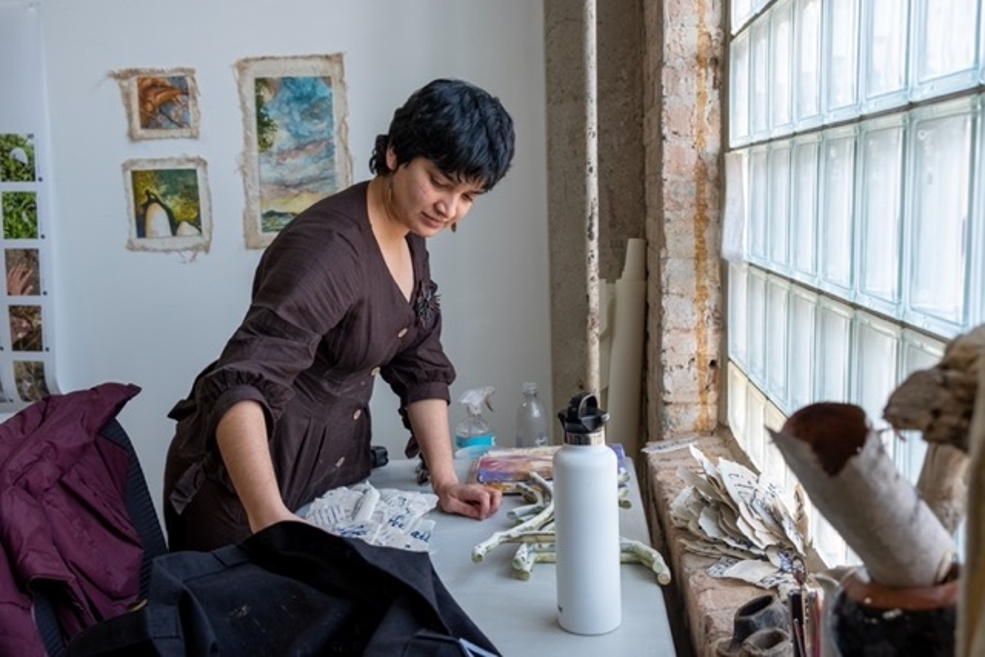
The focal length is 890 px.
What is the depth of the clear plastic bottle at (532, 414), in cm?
260.5
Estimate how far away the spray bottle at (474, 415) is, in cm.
223.4
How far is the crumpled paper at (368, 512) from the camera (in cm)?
153.6
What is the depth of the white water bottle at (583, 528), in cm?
108.0
